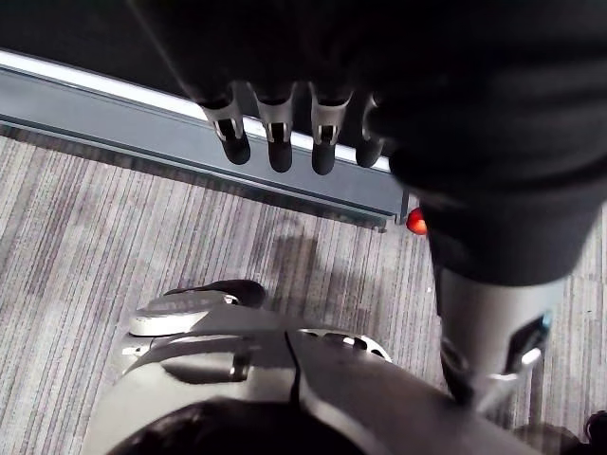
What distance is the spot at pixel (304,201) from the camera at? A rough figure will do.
The estimated depth of the spot at pixel (304,201) from the camera is 0.60 m.
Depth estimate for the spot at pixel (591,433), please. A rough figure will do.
The spot at pixel (591,433) lies at roughly 0.59 m from the camera.
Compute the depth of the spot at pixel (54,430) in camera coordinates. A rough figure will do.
From the lens, the spot at pixel (54,430) is about 0.47 m away.
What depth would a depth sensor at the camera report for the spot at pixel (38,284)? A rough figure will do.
The scene depth at the spot at pixel (38,284) is 0.50 m.
